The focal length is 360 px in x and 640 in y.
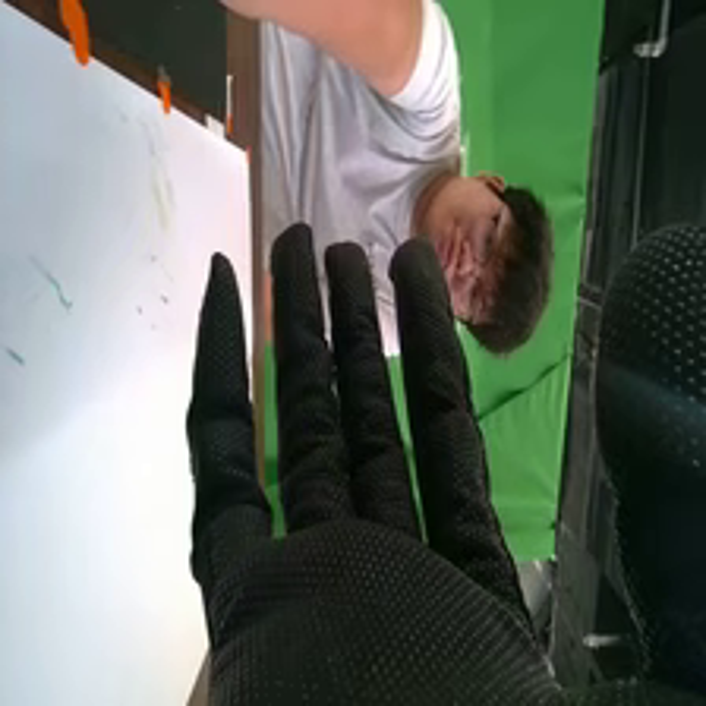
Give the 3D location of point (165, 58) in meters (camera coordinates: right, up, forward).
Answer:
(-0.147, 0.126, 0.271)

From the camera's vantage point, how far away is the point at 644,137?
254.9cm

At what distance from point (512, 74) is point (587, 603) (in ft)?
7.75

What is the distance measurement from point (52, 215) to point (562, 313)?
67.61 inches

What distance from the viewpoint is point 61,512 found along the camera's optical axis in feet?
0.60

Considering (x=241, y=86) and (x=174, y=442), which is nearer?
(x=174, y=442)

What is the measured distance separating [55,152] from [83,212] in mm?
22

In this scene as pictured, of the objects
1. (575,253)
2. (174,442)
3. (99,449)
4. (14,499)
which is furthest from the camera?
(575,253)

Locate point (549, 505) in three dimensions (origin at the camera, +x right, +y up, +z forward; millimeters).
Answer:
(859, -388, 1571)

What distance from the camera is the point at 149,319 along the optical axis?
0.25m

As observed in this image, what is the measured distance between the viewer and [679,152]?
2.29 m

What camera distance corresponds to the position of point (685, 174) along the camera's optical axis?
2.26 meters

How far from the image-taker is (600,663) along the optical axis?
2.48 meters

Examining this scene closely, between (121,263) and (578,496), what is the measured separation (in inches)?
128.62

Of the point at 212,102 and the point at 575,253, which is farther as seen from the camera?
the point at 575,253

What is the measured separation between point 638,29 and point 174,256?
336.7 centimetres

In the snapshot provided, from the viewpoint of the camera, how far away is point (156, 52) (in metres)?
0.26

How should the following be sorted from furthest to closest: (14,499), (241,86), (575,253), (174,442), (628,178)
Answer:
(628,178) > (575,253) > (241,86) > (174,442) > (14,499)

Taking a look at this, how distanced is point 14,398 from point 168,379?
0.403 ft

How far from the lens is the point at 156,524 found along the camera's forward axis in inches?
10.36

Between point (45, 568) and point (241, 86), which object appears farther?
point (241, 86)

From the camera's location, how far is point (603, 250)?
289.6cm

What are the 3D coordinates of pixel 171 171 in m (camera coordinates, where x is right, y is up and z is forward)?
(-0.147, 0.080, 0.281)
